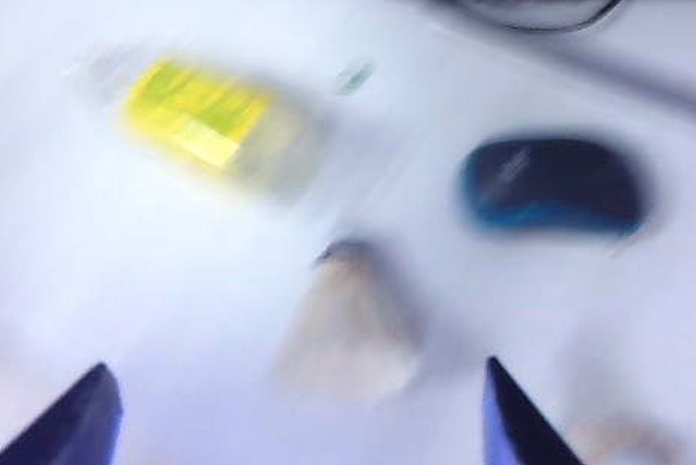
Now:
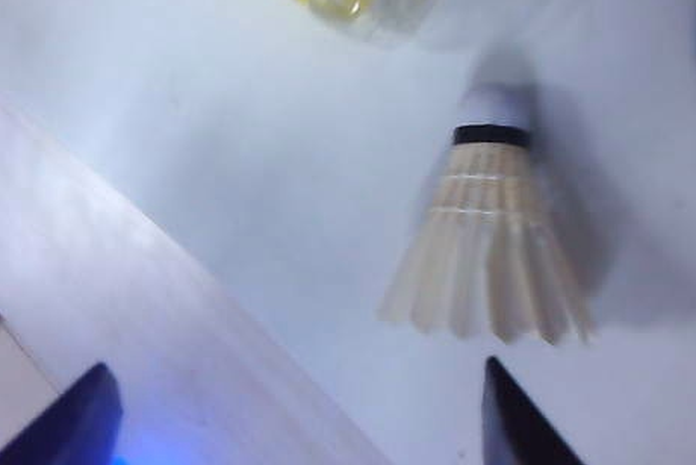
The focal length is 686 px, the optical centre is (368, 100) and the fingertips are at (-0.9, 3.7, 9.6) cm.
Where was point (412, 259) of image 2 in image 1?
[296, 329]
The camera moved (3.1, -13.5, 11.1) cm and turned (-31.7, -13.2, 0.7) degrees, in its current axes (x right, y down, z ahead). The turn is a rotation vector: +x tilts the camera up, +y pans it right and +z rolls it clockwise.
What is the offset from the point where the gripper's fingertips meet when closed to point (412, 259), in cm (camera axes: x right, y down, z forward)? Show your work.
Same point in image 1: (296, 329)
Lens distortion: small
With the camera's turn undone = (296, 329) rotated by (31.7, 13.2, -0.7) degrees = (459, -63)
Shift in y = -63 - 259 = -322 px
Pixels from centre = -63 - 100 = -163 px
Depth = (focal length * move down - pixels from centre * move ahead) / shift = (686 * (-13.5) - (-163) * 11.1) / (-322) = (-9261 - (-1809.3)) / (-322) = -7451.7 / (-322) = 23.1 cm
Right of the camera = (x - centre x) * depth / focal length = (412 - 368) * 23.1 / 686 = 1.5 cm
Down from the camera = (y - centre y) * depth / focal length = (259 - 100) * 23.1 / 686 = 5.4 cm
Offset = (right, down, depth) - fingertips = (1.5, 5.4, 23.1) - (-0.9, 3.7, 9.6) = (2.4, 1.7, 13.5) cm
Would closing now pinch that exact spot? no
